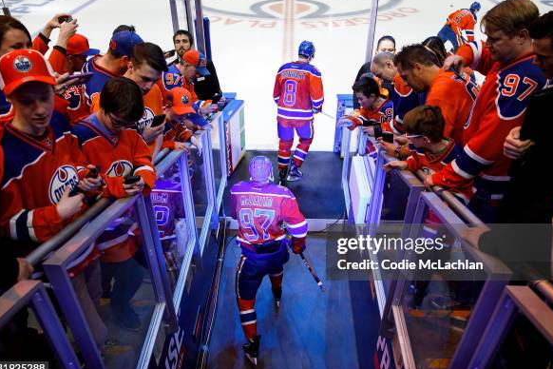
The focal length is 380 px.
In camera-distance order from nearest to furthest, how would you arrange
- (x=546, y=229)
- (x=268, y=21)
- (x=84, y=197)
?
(x=546, y=229) → (x=84, y=197) → (x=268, y=21)

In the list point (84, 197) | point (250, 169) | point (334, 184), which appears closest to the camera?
point (84, 197)

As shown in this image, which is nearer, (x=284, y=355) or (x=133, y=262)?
(x=133, y=262)

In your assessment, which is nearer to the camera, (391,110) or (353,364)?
(353,364)

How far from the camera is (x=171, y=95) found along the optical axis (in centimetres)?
266

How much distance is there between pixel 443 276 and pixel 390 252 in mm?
460

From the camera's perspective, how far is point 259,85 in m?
7.19

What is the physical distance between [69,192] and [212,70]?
3.05 m

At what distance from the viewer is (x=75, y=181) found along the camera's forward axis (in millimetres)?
1430

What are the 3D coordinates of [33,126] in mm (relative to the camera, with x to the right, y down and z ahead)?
(-813, -192, 1254)

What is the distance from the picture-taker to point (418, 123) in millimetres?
1764

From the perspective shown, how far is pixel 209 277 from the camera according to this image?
2879 mm

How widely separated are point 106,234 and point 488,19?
1722 mm

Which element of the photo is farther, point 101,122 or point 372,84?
point 372,84

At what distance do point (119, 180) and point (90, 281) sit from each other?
0.44 metres

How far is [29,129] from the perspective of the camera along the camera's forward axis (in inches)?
49.4

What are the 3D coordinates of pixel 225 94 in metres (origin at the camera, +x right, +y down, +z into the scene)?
(-0.67, -1.19, 4.98)

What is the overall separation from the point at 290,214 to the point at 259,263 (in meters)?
0.38

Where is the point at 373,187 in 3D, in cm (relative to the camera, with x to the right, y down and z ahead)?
(62, 2, 239)

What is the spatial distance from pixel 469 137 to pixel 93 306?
5.78 feet

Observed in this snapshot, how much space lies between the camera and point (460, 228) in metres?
1.15

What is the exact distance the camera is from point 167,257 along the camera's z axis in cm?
223

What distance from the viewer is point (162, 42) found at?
907 cm
